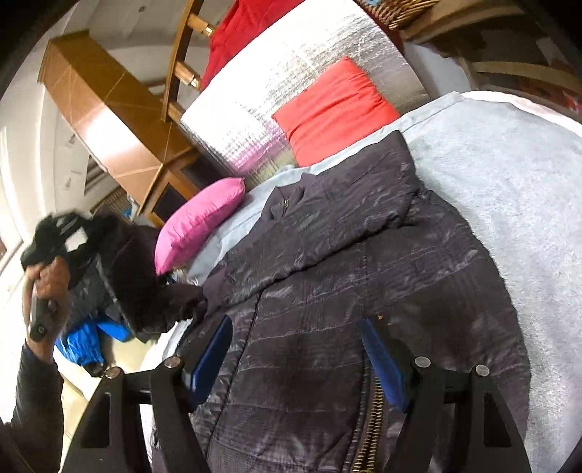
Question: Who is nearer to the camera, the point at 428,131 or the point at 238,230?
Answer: the point at 428,131

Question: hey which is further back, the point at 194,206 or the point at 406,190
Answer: the point at 194,206

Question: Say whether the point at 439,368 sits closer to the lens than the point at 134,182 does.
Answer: yep

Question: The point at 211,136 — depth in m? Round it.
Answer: 0.95 m

